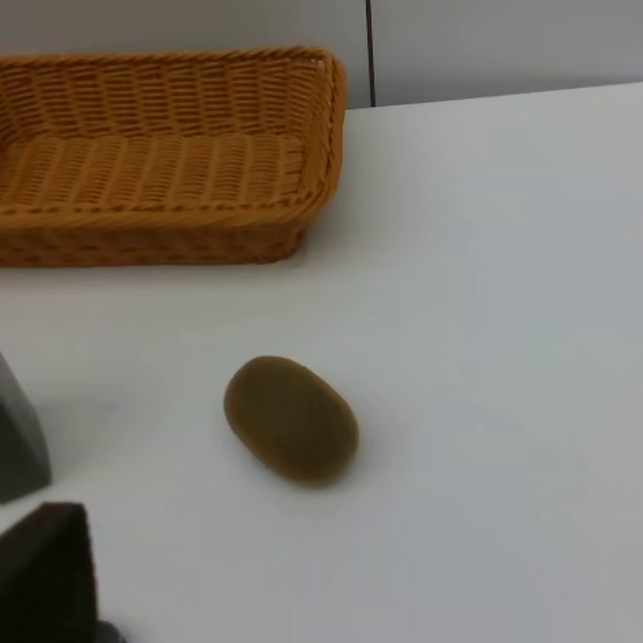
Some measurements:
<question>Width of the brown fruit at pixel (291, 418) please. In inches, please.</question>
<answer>About 2.1 inches.</answer>
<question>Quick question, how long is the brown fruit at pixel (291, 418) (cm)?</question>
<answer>About 8.2 centimetres.</answer>
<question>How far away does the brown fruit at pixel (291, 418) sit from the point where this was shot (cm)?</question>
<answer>About 42.5 centimetres.</answer>
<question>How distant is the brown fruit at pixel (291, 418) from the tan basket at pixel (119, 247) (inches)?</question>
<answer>About 7.8 inches.</answer>
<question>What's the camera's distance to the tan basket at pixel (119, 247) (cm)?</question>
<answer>About 54.6 centimetres.</answer>
